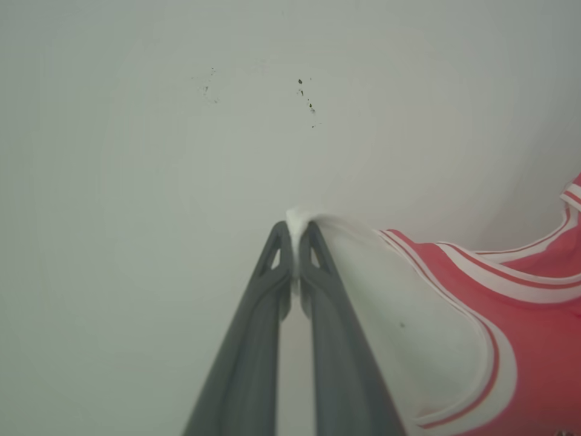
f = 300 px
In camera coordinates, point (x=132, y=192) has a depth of 32 cm.
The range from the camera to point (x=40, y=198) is 30 cm.
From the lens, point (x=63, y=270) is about 32 cm away.
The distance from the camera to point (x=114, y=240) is 32 cm.
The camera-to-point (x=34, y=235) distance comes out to 30 cm.
